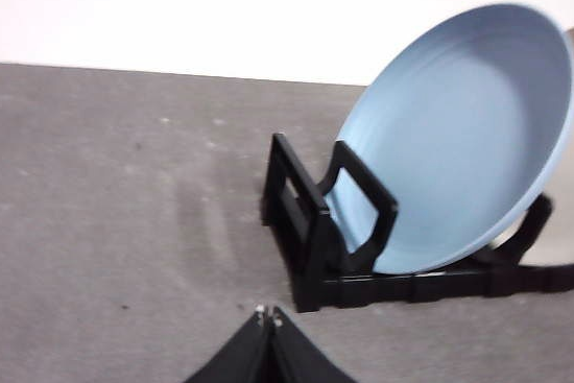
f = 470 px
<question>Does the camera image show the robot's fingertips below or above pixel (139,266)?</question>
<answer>below</answer>
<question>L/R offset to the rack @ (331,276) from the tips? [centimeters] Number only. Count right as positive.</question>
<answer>+4.2</answer>
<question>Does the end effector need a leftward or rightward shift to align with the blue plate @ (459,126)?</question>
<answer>right</answer>
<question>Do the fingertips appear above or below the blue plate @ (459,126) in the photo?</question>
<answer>below</answer>
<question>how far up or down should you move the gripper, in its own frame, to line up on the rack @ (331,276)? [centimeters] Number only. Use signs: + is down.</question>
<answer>+7.1</answer>
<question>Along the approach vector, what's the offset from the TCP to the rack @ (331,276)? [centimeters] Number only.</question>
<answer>17.2</answer>
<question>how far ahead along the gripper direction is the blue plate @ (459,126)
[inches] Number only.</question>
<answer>9.3</answer>
